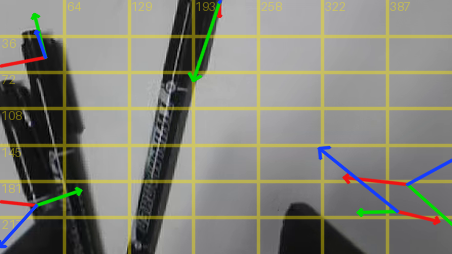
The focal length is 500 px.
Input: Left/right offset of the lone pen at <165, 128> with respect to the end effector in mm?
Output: Left by 3 millimeters.
